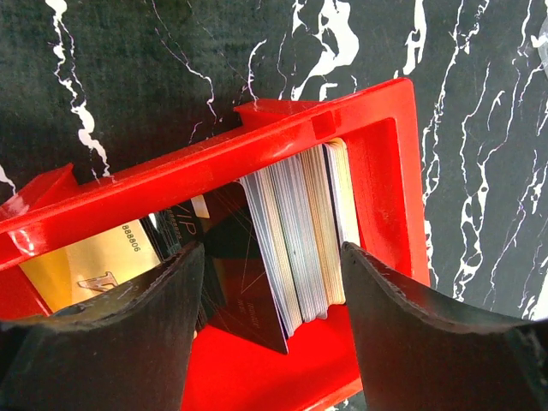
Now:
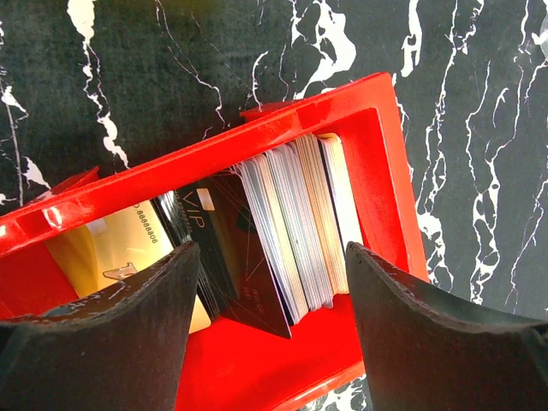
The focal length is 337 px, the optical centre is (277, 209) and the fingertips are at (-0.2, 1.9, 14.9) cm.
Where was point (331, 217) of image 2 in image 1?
[331, 227]
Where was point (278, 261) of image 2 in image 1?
[274, 272]
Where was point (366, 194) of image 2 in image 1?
[370, 202]
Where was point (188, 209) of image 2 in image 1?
[178, 214]
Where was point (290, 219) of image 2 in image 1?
[289, 229]
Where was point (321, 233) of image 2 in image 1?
[320, 243]
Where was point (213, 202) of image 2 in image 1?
[208, 209]
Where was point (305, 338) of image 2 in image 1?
[299, 351]
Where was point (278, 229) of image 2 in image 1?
[276, 239]
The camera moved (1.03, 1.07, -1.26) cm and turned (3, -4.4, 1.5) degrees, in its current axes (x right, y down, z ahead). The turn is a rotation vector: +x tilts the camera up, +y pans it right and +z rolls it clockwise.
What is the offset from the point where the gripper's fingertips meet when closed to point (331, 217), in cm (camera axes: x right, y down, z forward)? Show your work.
Match in image 1: (331, 227)
Lens distortion: small
Without the rotation = (331, 227) rotated by (-3, 4.4, -1.5) degrees = (359, 243)
Shift in x = 359 - 331 = 28 px
Pixels from centre = 359 - 277 = 82 px
Depth = (focal length * move right - pixels from centre * move ahead) / shift = (337 * 1.03 - 82 * (-1.26)) / 28 = (347.11 - (-103.32)) / 28 = 450.43 / 28 = 16.1 cm
Right of the camera = (x - centre x) * depth / focal length = (331 - 277) * 16.1 / 337 = 2.6 cm
Down from the camera = (y - centre y) * depth / focal length = (217 - 209) * 16.1 / 337 = 0.4 cm
From the fingertips = (right, down, depth) - fingertips = (2.6, 0.4, 16.1) - (-0.2, 1.9, 14.9) = (2.8, -1.5, 1.2) cm
Between the fingers? no
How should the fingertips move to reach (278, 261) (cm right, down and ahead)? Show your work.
Match in image 1: (274, 272)
Lens distortion: small
Without the rotation = (274, 272) rotated by (-3, 4.4, -1.5) degrees = (302, 290)
Shift in y = 290 - 261 = 29 px
Pixels from centre = 290 - 209 = 81 px
Depth = (focal length * move down - pixels from centre * move ahead) / shift = (337 * 1.07 - 81 * (-1.26)) / 29 = (360.59 - (-102.06)) / 29 = 462.65 / 29 = 16.0 cm
Right of the camera = (x - centre x) * depth / focal length = (278 - 277) * 16.0 / 337 = 0.0 cm
Down from the camera = (y - centre y) * depth / focal length = (261 - 209) * 16.0 / 337 = 2.5 cm
From the fingertips = (right, down, depth) - fingertips = (0.0, 2.5, 16.0) - (-0.2, 1.9, 14.9) = (0.2, 0.6, 1.1) cm
Between the fingers? maybe
